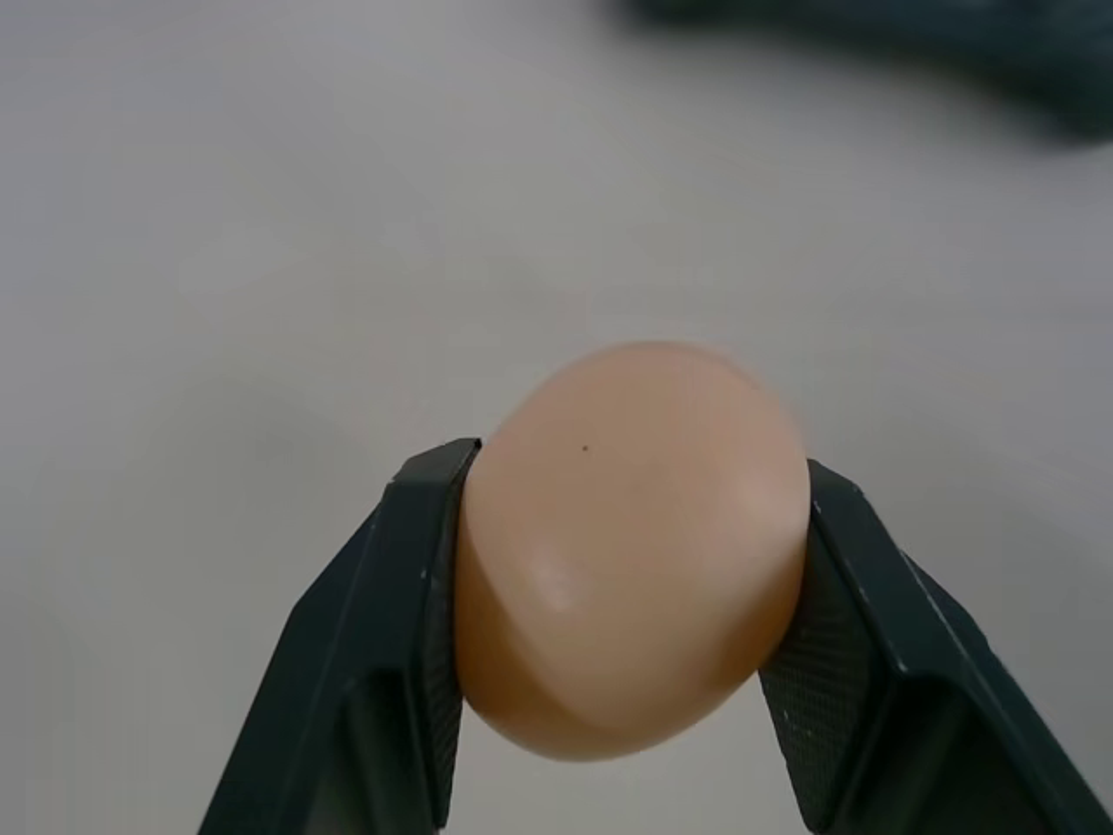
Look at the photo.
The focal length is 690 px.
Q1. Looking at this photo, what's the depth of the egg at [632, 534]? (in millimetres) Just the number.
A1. 67

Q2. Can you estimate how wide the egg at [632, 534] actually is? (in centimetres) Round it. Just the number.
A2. 4

